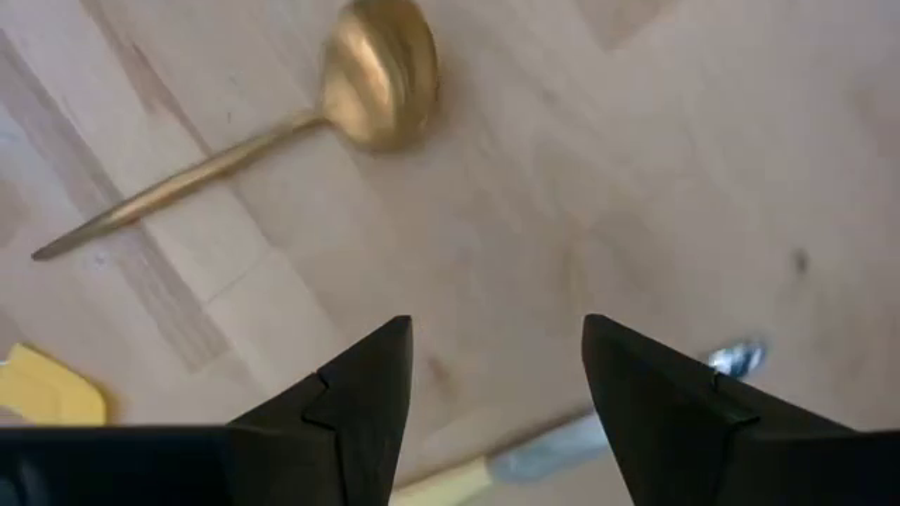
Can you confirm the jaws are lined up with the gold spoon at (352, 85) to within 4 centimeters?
nope

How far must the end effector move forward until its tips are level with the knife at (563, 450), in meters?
around 0.044 meters

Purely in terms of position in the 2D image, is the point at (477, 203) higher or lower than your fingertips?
higher

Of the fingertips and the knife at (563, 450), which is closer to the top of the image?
the fingertips

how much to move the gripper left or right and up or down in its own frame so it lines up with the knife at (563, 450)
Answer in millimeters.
32 millimeters to the right, 78 millimeters down

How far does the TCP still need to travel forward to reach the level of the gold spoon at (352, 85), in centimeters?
around 7.2 centimeters

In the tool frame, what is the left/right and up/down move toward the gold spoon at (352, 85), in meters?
0.046 meters to the left, 0.056 meters up

